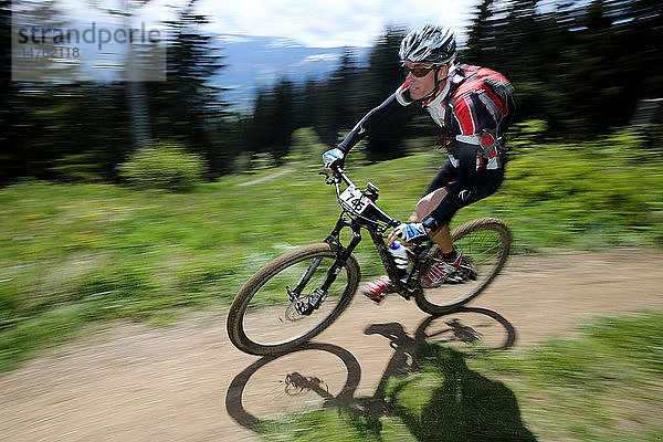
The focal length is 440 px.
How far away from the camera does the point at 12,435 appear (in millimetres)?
2910

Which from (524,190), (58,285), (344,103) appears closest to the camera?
(58,285)

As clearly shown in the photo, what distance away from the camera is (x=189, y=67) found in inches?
484

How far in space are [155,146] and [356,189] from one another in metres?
7.93

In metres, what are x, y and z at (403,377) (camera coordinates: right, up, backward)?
(0.55, -1.20, -3.36)

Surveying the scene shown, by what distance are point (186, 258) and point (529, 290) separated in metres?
3.89

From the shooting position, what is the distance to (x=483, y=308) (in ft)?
14.1

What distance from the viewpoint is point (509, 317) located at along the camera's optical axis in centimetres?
411

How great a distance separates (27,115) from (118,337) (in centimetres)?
819

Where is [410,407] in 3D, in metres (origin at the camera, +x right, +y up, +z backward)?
(0.54, -1.28, -3.02)

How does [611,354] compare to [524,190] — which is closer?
[611,354]

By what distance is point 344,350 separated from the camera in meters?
3.71

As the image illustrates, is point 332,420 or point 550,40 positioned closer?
point 332,420

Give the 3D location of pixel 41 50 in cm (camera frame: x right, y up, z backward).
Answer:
(-648, 382, -980)

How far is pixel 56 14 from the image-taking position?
32.6 feet

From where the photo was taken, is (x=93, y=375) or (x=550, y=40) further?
(x=550, y=40)

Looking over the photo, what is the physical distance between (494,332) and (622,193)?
388 centimetres

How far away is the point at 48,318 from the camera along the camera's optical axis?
407 cm

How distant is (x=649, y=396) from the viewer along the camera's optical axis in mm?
2951

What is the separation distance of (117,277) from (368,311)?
8.93 feet

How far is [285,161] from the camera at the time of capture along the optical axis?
10.5m

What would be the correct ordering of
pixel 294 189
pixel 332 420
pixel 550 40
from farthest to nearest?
pixel 550 40, pixel 294 189, pixel 332 420

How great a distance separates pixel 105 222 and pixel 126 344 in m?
3.09
